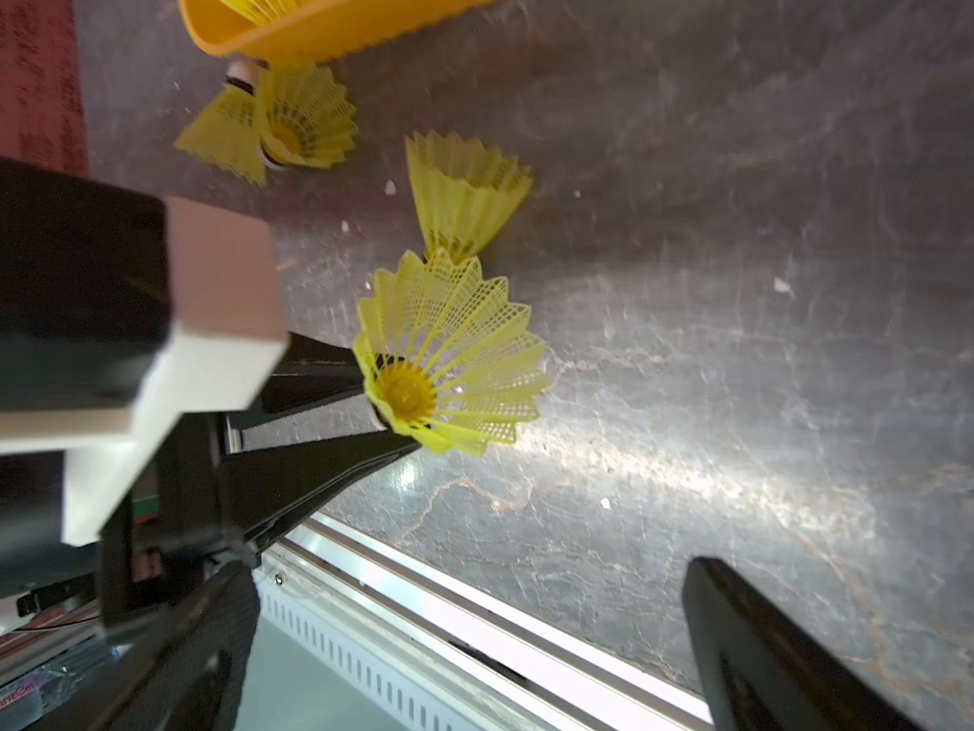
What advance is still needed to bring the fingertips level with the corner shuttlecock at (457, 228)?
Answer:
I'd say 15.4 centimeters.
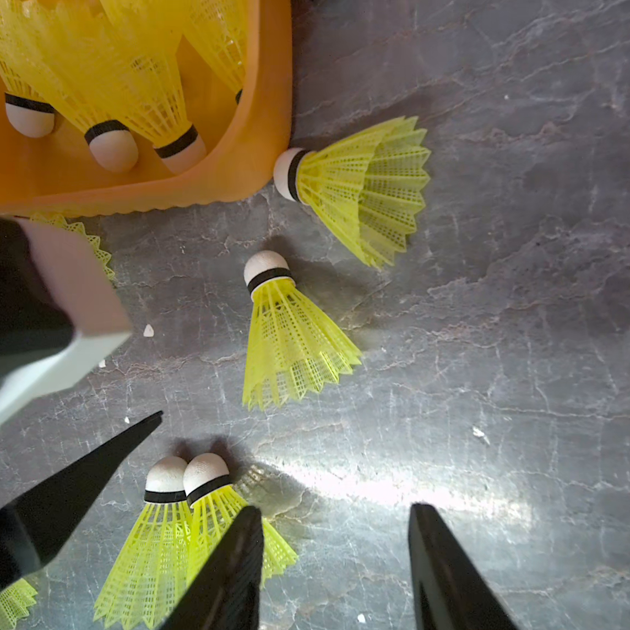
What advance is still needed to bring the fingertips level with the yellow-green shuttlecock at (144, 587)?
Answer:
I'd say 5.8 centimeters.
